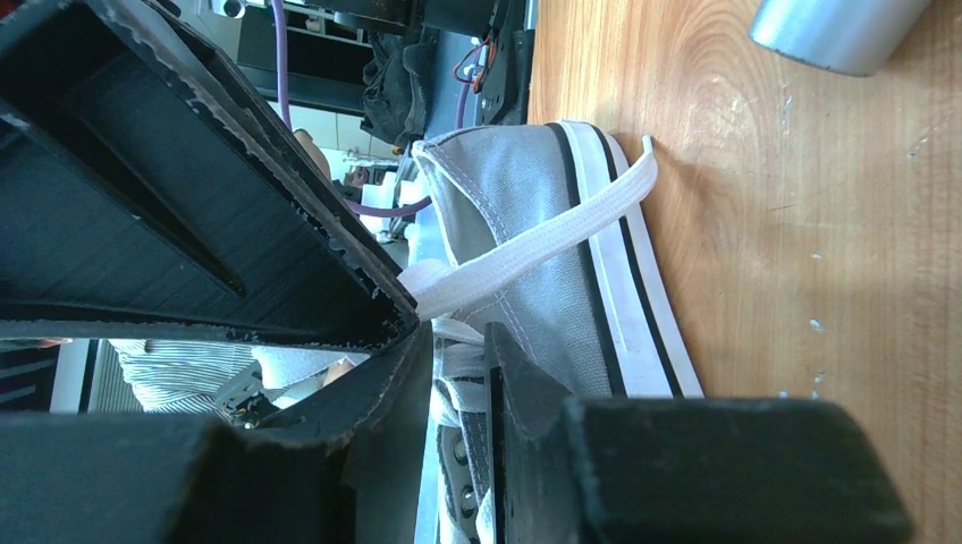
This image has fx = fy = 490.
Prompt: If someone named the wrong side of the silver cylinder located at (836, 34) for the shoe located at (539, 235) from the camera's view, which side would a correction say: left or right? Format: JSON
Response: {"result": "left"}

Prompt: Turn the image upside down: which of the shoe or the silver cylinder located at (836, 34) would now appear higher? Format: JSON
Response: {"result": "the shoe"}

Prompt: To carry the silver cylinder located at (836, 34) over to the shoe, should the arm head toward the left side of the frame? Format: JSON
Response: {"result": "yes"}

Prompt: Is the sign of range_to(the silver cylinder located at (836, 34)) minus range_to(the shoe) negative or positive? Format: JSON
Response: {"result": "negative"}

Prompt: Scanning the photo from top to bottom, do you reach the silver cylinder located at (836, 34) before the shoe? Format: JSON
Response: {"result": "yes"}

